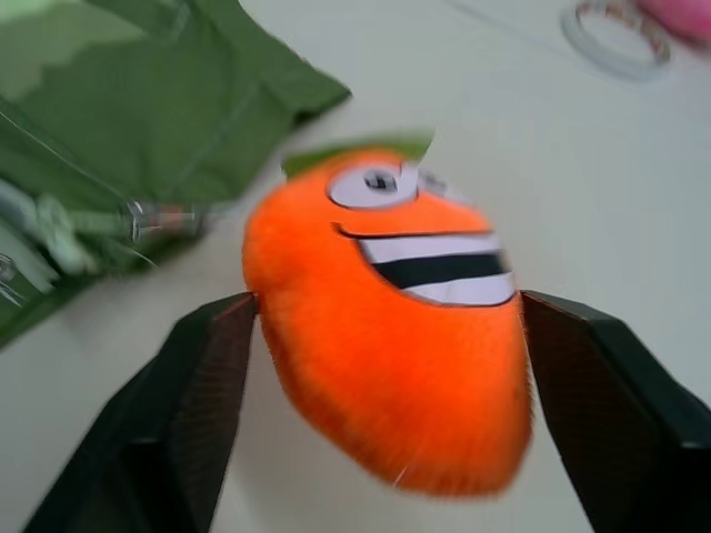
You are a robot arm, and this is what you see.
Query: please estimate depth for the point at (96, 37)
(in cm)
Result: Approximately 21.3 centimeters
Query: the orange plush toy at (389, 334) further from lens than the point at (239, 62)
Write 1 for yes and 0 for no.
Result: 0
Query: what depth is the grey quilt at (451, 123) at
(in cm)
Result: I can't spot any grey quilt.
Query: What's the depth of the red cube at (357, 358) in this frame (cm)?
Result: I can't tell, because I don't see any red cube.
